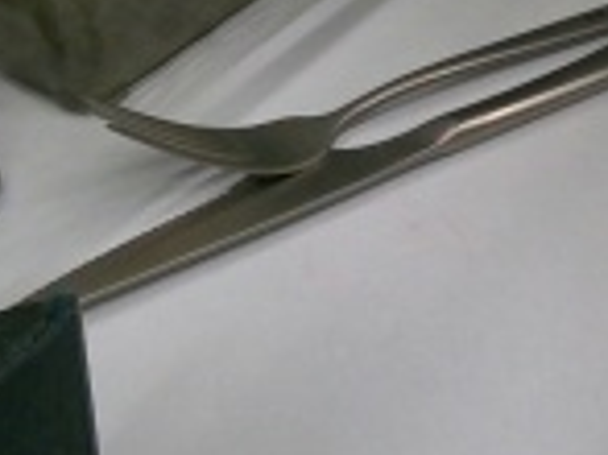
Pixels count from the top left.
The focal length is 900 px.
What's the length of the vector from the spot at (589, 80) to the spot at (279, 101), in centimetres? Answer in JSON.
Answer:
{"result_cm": 9.0}
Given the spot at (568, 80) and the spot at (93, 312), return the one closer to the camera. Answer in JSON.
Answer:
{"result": "spot at (93, 312)"}
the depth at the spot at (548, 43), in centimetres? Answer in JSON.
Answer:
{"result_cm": 27.0}
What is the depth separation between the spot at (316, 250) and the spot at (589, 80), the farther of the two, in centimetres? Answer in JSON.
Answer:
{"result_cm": 3.7}
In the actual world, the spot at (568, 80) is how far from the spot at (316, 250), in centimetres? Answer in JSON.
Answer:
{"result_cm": 9.5}
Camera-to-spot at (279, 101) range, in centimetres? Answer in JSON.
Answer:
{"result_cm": 26.0}
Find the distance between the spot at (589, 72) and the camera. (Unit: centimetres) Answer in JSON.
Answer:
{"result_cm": 25.7}
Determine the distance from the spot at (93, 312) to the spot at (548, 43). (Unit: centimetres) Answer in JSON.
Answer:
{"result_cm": 15.5}
